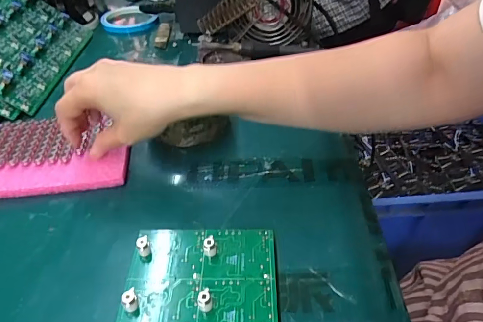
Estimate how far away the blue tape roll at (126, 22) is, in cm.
65.9
